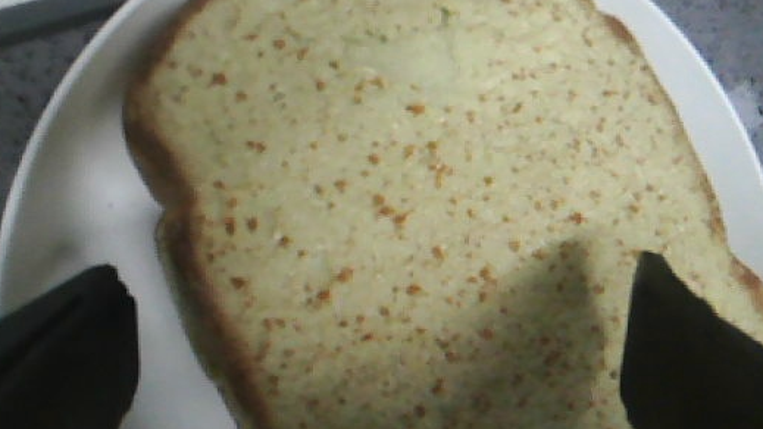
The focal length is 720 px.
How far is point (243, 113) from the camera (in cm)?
12.9
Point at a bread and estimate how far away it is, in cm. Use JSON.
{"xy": [412, 159], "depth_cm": 13.1}
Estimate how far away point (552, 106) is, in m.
0.14
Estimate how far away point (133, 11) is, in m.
0.14
